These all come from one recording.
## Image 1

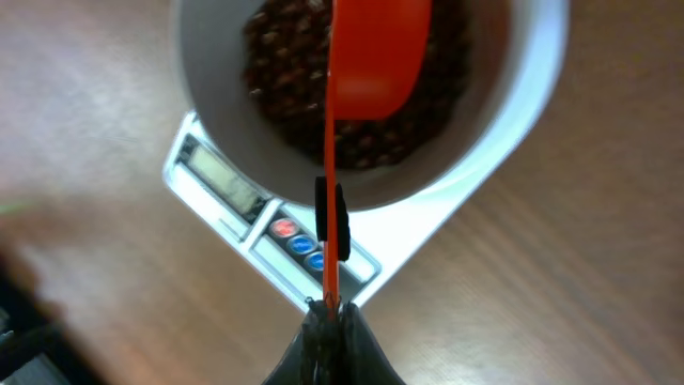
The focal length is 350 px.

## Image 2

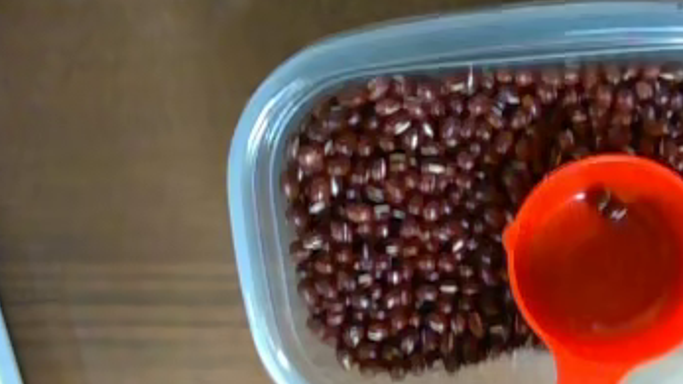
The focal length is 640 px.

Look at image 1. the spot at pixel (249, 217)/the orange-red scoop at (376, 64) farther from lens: the spot at pixel (249, 217)
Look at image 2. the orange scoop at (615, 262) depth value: 18.1 cm
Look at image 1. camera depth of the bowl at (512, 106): 14.1 cm
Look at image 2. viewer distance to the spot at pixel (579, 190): 17.8 cm
